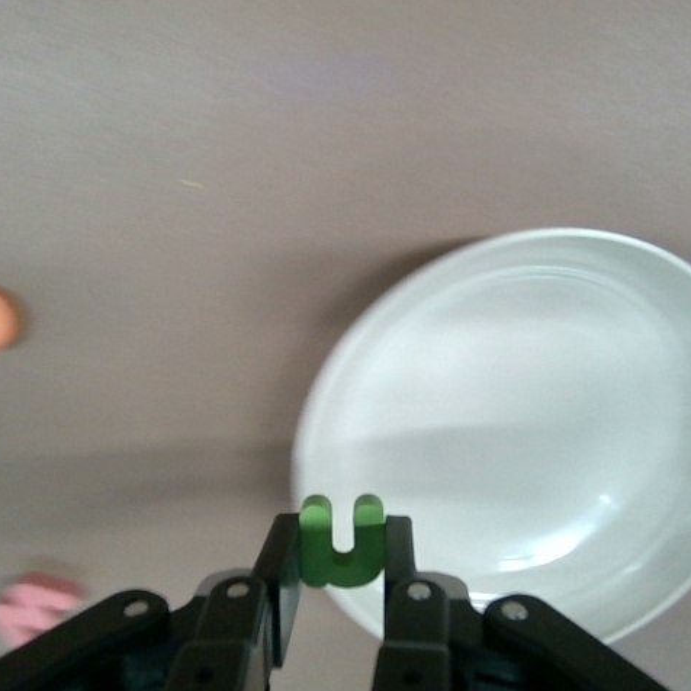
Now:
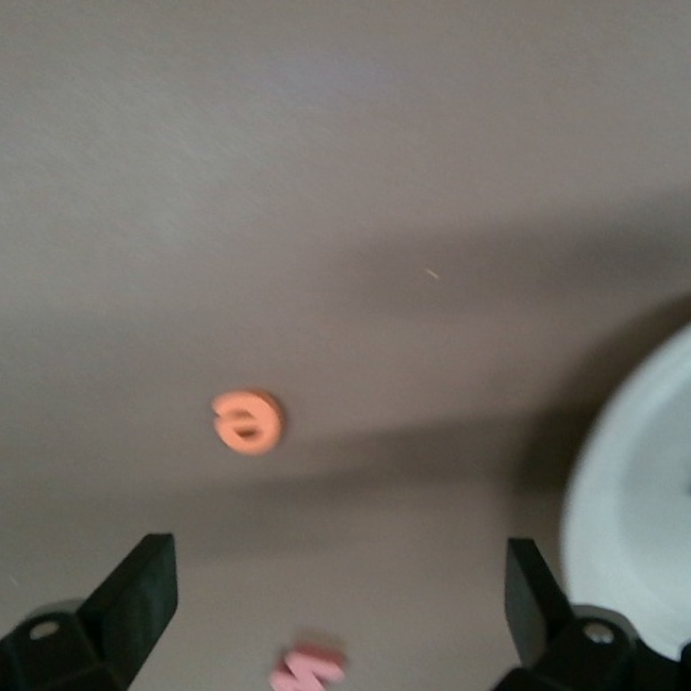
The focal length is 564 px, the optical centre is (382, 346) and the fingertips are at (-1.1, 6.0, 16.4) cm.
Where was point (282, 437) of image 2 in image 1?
[16, 340]
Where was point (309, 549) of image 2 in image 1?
[42, 467]
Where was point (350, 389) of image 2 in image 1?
[97, 296]
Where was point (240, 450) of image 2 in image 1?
out of view
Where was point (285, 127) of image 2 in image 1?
out of view
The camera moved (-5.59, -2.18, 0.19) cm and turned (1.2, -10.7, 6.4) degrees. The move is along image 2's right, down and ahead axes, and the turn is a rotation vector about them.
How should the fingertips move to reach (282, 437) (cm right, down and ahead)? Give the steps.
Same point in image 1: (16, 340)
Lens distortion: small
Corrected for the turn = (16, 340) rotated by (-1.2, 10.7, -6.4) degrees = (153, 383)
Parallax in x = 153 − 282 = -129 px
Pixels from centre = 153 − 382 = -229 px
Depth = (focal length × move right − pixels from centre × move ahead) / parallax = (564 × (-5.59) − (-229) × 0.19) / (-129) = (-3152.76 − (-43.51)) / (-129) = -3109.25 / (-129) = 24.1 cm
Right of the camera = (x − centre x) × depth / focal length = (282 − 382) × 24.1 / 564 = -4.3 cm
Down from the camera = (y − centre y) × depth / focal length = (437 − 346) × 24.1 / 564 = 3.9 cm
From the fingertips = (right, down, depth) − fingertips = (-4.3, 3.9, 24.1) − (-1.1, 6.0, 16.4) = (-3.2, -2.1, 7.7) cm
Would closing now pinch that exact spot? no
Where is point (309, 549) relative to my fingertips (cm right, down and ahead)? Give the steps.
Same point in image 1: (42, 467)
Lens distortion: small
Corrected for the turn = (42, 467) rotated by (-1.2, 10.7, -6.4) degrees = (185, 497)
Parallax in x = 185 − 309 = -124 px
Pixels from centre = 185 − 382 = -197 px
Depth = (focal length × move right − pixels from centre × move ahead) / parallax = (564 × (-5.59) − (-197) × 0.19) / (-124) = (-3152.76 − (-37.43)) / (-124) = -3115.33 / (-124) = 25.1 cm
Right of the camera = (x − centre x) × depth / focal length = (309 − 382) × 25.1 / 564 = -3.2 cm
Down from the camera = (y − centre y) × depth / focal length = (549 − 346) × 25.1 / 564 = 9.0 cm
From the fingertips = (right, down, depth) − fingertips = (-3.2, 9.0, 25.1) − (-1.1, 6.0, 16.4) = (-2.1, 3.0, 8.7) cm
Would closing now pinch that exact spot? no
